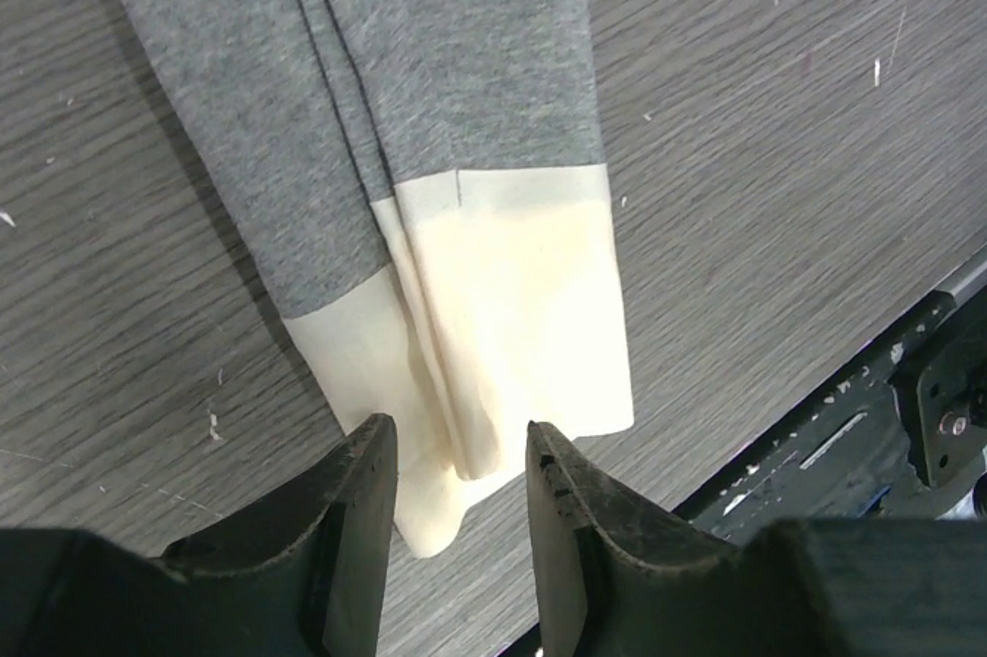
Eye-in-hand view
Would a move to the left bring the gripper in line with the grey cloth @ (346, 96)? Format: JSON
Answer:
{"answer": true}
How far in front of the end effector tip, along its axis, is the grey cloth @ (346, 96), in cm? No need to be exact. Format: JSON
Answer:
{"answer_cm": 4}
